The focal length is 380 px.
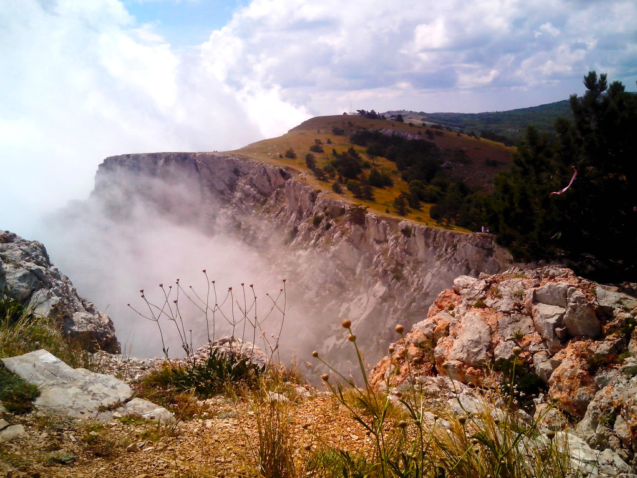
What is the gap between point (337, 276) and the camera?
3069cm

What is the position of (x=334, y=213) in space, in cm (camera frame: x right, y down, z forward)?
(138, -214, 3241)

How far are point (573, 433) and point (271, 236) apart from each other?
1427 inches

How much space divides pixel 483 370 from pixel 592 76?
33.4ft

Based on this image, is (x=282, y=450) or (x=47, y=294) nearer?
(x=282, y=450)

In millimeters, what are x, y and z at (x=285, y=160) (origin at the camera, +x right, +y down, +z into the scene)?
(-4039, -9694, 47205)

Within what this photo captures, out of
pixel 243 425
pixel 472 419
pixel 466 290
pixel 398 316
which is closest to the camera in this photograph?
pixel 472 419

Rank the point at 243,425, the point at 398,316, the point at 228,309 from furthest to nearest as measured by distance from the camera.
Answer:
the point at 228,309, the point at 398,316, the point at 243,425

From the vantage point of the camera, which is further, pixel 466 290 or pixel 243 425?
pixel 466 290

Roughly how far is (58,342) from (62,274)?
849cm

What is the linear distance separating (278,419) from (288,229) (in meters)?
34.7

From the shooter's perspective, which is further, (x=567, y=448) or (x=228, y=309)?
(x=228, y=309)

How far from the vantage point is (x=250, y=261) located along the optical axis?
38978 millimetres

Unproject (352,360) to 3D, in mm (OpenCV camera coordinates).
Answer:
(2063, 7395, 23287)

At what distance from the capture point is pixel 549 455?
2407 millimetres

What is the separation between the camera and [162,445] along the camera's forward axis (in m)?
2.96

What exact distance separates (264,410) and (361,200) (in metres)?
31.8

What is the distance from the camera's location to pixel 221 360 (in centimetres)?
526

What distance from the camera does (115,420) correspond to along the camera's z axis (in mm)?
3527

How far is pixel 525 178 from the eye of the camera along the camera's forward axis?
45.0ft

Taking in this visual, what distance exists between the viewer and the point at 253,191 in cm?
4386

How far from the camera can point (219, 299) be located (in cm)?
3892

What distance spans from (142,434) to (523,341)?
586 centimetres
